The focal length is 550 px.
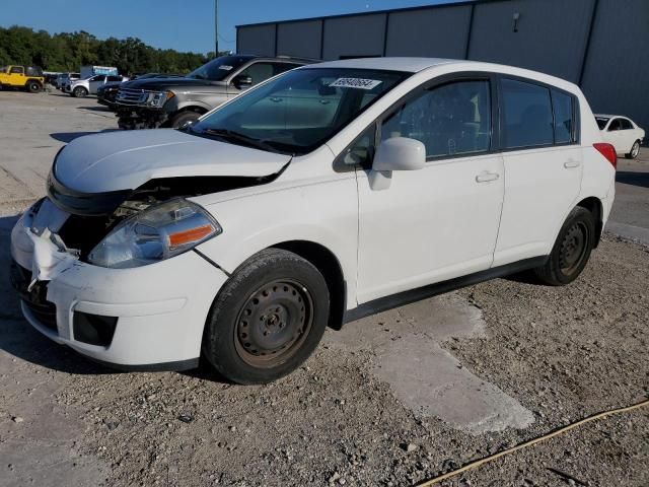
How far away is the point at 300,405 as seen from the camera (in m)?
2.85

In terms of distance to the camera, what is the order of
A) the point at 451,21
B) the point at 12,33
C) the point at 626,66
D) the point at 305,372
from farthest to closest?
the point at 12,33
the point at 451,21
the point at 626,66
the point at 305,372

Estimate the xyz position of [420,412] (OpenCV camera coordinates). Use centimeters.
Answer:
(50, 88, 287)

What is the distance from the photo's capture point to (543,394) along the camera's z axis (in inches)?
123

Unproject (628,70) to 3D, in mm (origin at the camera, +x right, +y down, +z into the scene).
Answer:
(12915, -7352, 23375)

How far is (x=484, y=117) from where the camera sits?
378 centimetres

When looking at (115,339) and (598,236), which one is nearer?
(115,339)

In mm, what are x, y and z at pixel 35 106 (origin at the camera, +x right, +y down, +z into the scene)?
(-12104, -5765, 23062)

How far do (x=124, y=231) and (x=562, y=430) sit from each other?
2.37 meters

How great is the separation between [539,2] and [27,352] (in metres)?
28.7

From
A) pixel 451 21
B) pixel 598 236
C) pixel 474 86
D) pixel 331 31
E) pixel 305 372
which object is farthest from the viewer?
pixel 331 31

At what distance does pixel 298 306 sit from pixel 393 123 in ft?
4.03

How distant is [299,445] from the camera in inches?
100

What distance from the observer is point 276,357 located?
299 cm

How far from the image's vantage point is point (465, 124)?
3678 mm

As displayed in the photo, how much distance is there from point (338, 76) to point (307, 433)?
2.34m

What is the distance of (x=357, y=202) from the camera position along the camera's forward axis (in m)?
3.02

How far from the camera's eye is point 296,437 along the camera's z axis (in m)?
2.60

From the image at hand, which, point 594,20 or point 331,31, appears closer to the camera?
point 594,20

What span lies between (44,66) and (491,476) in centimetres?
8001

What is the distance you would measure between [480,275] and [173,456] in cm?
244

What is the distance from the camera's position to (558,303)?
14.7 ft
